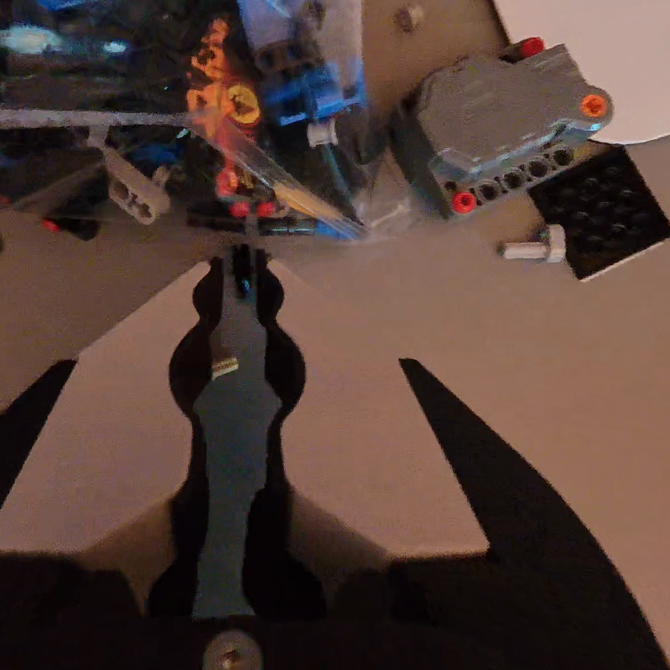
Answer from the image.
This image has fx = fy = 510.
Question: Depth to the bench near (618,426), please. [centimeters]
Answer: 17.1

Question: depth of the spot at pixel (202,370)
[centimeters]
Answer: 10.2

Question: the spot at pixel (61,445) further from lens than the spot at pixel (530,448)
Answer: no

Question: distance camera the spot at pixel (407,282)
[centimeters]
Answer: 16.3

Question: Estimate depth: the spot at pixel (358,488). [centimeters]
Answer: 7.4

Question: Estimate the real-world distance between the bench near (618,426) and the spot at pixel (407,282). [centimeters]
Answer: 7.4

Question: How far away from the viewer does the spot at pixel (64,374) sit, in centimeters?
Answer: 8.3

